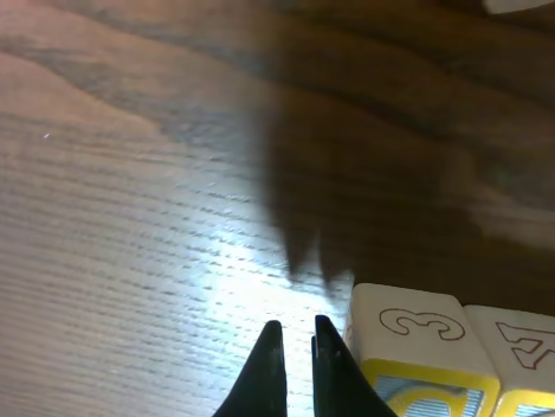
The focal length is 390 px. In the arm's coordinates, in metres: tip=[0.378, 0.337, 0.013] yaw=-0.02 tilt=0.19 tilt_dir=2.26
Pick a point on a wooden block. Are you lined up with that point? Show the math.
Wooden block: pixel (414, 345)
Where the gripper would land: (296, 309)
Offset right in the picture ≈ 0.029 m
Offset up in the picture ≈ 0.009 m, after correcting for the viewing angle (in raw pixels, the point is below the landing spot)
Picture right, in the arm's axes = (cos(yaw), sin(yaw)) = (cos(-0.02), sin(-0.02)) = (1.000, -0.020)
Picture up, in the arm's axes = (-sin(yaw), cos(yaw)) = (0.020, 1.000)
Move = offset right · picture right + offset up · picture up = 0.029 · (1.000, -0.020) + 0.009 · (0.020, 1.000) = (0.029, 0.008) m
Goal = tip + move = (0.378, 0.337) + (0.029, 0.008) = (0.407, 0.345) m
Length of the move = √(0.029² + 0.008²) = 0.030 m
Lined up (within 0.02 m)? 0.030 ≥ 0.02, so no
